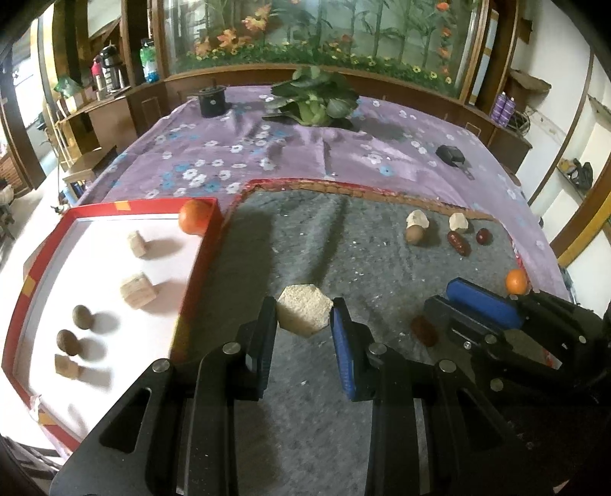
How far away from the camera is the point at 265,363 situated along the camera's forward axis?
0.077 m

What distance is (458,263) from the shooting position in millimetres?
224

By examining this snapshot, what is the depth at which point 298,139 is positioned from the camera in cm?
36.4

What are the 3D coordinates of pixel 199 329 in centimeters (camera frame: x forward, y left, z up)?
(16.4, 8.0, -6.2)

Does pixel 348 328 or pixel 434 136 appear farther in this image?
pixel 434 136

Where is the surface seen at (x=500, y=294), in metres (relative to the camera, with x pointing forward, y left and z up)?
(0.200, -0.231, -0.053)

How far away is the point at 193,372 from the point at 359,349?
0.062 m

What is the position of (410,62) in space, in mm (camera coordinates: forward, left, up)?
(912, -612, 1062)

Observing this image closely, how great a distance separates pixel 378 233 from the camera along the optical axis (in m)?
0.239

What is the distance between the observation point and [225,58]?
920mm

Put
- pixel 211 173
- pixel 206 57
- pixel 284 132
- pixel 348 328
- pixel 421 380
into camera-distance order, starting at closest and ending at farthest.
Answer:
1. pixel 421 380
2. pixel 348 328
3. pixel 211 173
4. pixel 284 132
5. pixel 206 57

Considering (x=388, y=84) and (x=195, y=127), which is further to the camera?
(x=388, y=84)

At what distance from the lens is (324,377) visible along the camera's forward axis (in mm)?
151

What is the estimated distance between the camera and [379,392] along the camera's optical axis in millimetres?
60

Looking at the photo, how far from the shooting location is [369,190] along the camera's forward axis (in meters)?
0.274

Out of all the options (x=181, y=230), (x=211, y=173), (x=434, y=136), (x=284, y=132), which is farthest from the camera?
(x=434, y=136)

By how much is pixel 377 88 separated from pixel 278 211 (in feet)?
4.015

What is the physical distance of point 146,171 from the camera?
11.91 inches

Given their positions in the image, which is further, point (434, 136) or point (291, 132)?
point (434, 136)

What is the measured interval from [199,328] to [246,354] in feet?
0.359

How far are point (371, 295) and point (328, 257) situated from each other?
5.3 cm

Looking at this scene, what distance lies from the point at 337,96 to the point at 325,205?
0.231 metres

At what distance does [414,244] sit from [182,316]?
227 millimetres
